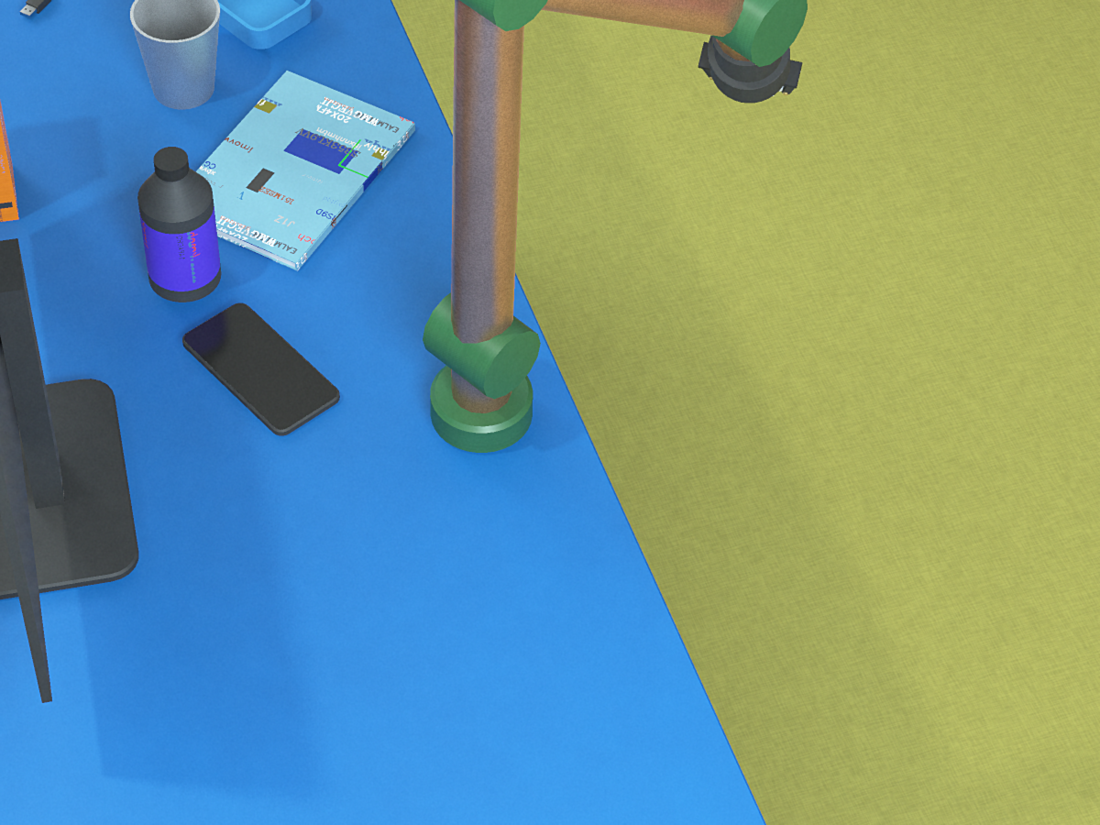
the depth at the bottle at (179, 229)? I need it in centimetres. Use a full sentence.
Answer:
Along the camera's viewing axis, the bottle at (179, 229) is 242 centimeters out.
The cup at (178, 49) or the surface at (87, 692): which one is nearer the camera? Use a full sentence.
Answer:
Looking at the cup at (178, 49) and the surface at (87, 692), what sits nearer the lens is the surface at (87, 692).
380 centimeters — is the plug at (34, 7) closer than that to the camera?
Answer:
yes
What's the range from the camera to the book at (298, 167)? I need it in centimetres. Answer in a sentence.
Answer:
The distance between the camera and the book at (298, 167) comes out to 259 centimeters.
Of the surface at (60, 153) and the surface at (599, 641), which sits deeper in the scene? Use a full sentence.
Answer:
As for the surface at (60, 153) and the surface at (599, 641), the farther away is the surface at (60, 153).
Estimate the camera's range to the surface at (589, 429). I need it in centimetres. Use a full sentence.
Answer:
The range from the camera to the surface at (589, 429) is 355 centimeters.
